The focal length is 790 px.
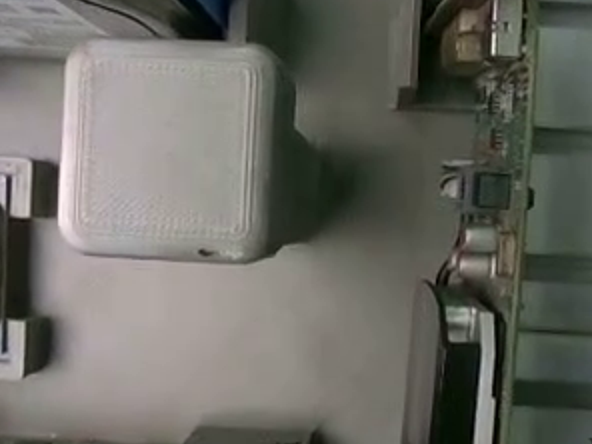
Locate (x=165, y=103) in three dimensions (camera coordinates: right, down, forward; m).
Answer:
(-0.016, -0.015, 0.104)

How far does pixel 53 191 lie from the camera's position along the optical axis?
0.252 m

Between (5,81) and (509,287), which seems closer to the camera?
(509,287)

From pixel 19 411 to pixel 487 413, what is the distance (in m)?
0.156

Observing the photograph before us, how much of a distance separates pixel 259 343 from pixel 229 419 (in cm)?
2.5

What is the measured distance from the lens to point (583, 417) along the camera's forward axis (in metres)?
0.239

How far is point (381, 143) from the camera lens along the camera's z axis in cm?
24.1

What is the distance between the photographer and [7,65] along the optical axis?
25.3 centimetres

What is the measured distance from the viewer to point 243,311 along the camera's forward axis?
24.6 cm

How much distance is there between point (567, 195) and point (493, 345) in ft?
0.310

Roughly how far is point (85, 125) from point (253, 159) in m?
0.022

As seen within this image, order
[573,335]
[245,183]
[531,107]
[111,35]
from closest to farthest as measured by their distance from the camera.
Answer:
[245,183] → [531,107] → [111,35] → [573,335]

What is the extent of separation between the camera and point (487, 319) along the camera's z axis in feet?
0.539

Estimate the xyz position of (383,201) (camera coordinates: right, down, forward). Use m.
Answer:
(0.027, -0.006, 0.241)

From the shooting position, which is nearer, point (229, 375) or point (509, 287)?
point (509, 287)

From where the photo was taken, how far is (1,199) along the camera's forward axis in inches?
9.57

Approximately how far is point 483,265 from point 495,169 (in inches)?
0.85

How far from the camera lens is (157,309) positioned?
0.818 feet

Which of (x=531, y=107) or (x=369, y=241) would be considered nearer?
(x=531, y=107)

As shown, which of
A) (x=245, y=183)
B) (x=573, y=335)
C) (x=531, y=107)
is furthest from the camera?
(x=573, y=335)

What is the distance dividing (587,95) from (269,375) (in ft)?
0.433

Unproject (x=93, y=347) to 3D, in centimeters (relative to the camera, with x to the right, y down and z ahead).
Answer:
(-6.2, 3.9, 25.2)

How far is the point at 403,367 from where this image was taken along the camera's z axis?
24.1 centimetres
